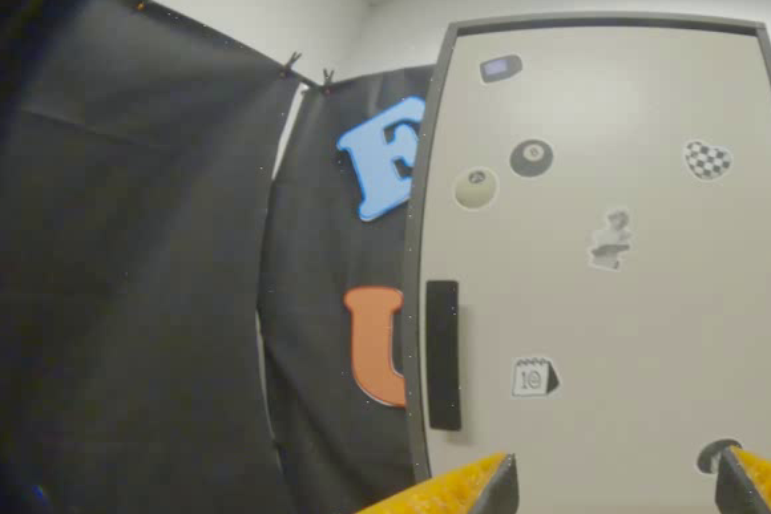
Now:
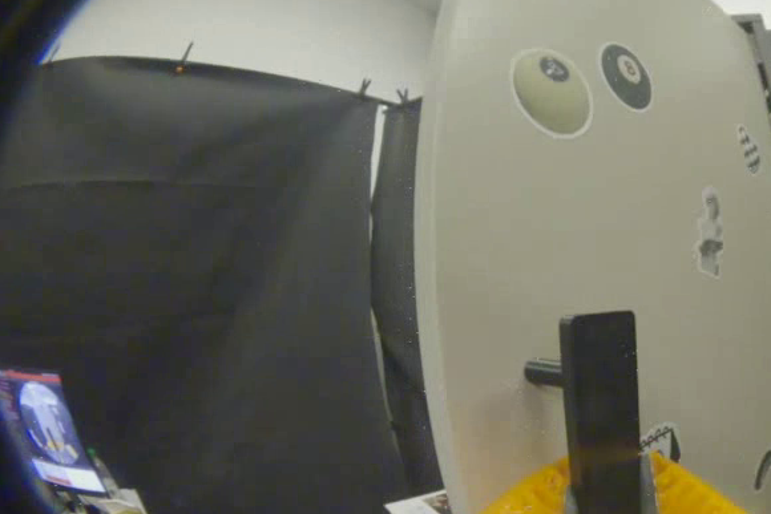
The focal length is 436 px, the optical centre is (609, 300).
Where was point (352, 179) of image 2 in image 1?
[258, 159]
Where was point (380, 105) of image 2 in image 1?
[302, 84]
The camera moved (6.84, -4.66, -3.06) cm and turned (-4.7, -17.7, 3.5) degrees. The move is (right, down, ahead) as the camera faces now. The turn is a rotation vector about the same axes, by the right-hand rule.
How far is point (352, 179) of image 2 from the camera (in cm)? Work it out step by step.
Match in image 1: (258, 159)
Lens distortion: too large to triangulate
Depth by eye: about 93.8 cm
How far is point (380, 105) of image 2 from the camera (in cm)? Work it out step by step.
Match in image 1: (302, 84)
Lens distortion: too large to triangulate
Depth by eye: about 99.4 cm
